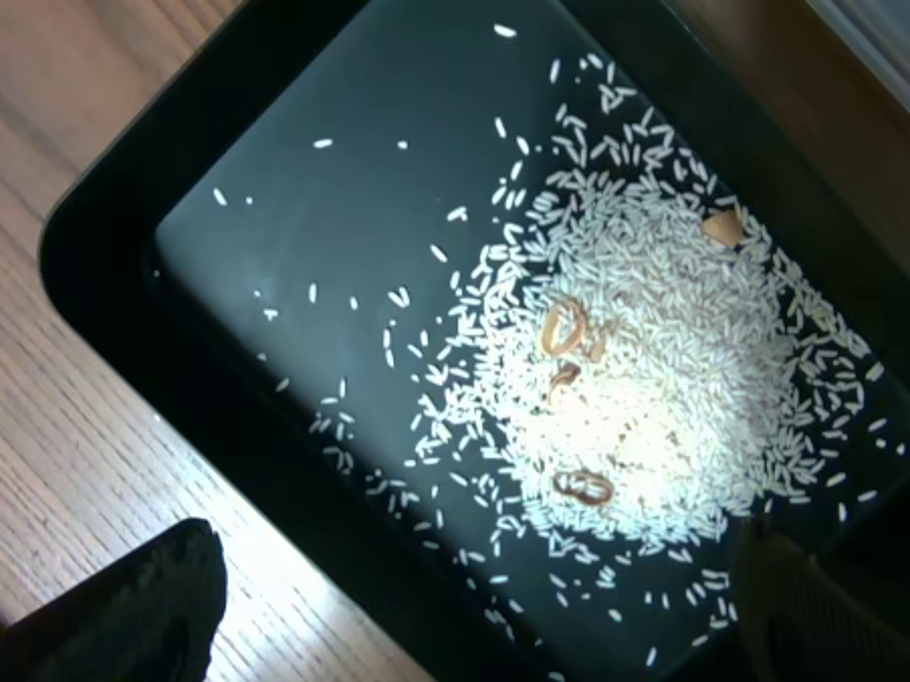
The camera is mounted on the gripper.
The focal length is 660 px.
the black tray near 158,261 horizontal side vs hand ... left
TCP to the black tray near 158,261 along tool axis ... 14.4 cm
